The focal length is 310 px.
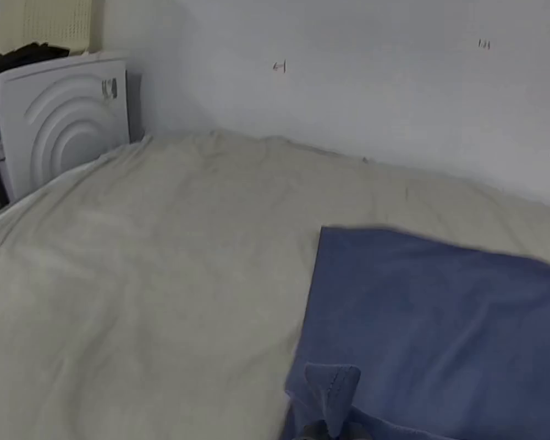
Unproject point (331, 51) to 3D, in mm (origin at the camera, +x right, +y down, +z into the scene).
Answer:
(161, -570, 960)

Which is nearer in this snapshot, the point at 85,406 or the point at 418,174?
the point at 85,406

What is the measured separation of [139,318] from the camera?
302 millimetres

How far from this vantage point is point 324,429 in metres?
0.090

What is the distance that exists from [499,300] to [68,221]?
0.685m

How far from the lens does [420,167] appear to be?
99.8cm

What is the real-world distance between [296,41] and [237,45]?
0.217 m

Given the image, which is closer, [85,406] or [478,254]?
[85,406]

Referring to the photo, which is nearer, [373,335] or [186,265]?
[373,335]

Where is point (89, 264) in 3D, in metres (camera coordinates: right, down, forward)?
(-0.255, 0.047, 0.386)

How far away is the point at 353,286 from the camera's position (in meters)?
0.344

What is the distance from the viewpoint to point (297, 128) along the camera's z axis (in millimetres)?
1106

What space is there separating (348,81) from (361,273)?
0.824 m

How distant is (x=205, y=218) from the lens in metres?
0.496

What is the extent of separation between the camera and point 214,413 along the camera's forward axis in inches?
8.27

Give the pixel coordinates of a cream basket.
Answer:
[53, 2]

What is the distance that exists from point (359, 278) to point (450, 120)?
0.826 meters

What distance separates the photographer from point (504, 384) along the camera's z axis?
8.14 inches
